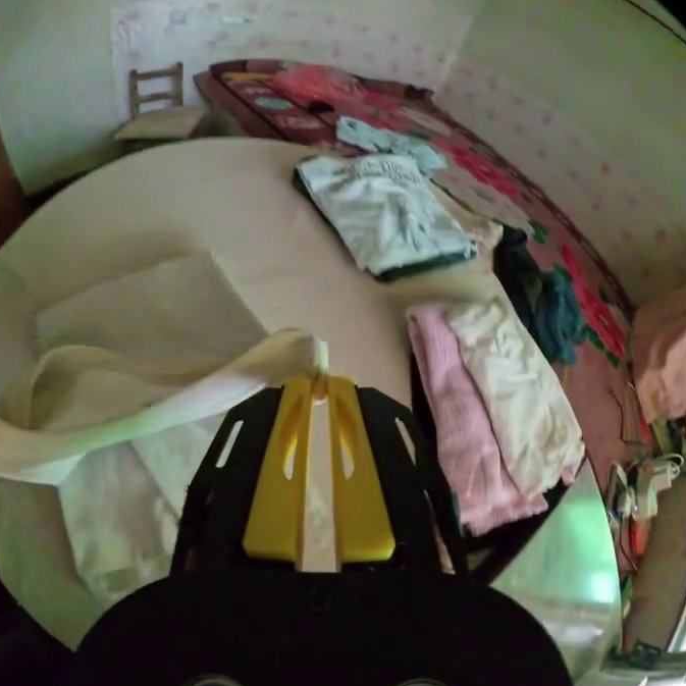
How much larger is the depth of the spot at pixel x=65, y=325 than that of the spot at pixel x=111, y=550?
about 9.1 centimeters
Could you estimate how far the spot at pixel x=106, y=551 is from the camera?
about 15.6 centimeters
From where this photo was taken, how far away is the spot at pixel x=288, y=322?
about 34.7 centimeters
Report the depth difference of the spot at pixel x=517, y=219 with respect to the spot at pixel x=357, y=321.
about 62.3 centimeters
